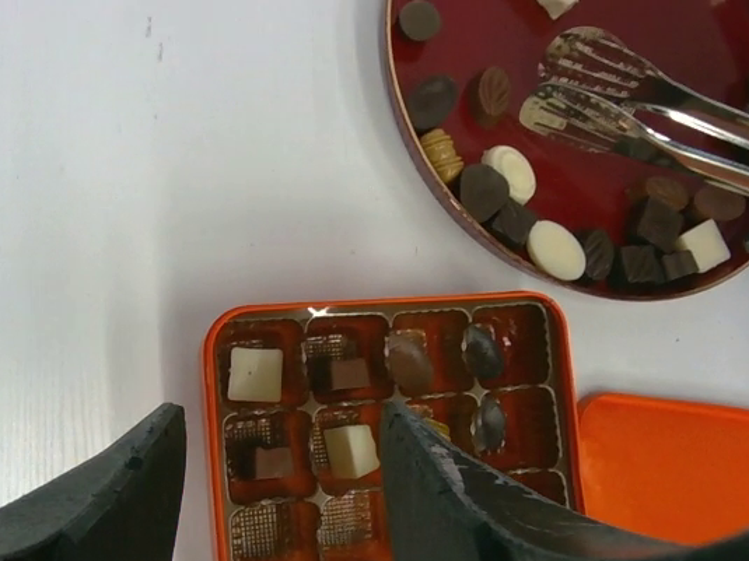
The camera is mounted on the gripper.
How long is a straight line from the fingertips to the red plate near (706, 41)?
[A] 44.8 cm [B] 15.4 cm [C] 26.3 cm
A
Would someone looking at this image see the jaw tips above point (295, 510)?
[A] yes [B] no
A
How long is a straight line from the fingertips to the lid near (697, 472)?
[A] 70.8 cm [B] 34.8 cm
B
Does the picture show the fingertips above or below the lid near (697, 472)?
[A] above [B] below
A
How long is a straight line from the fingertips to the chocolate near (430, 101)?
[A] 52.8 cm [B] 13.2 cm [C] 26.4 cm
C
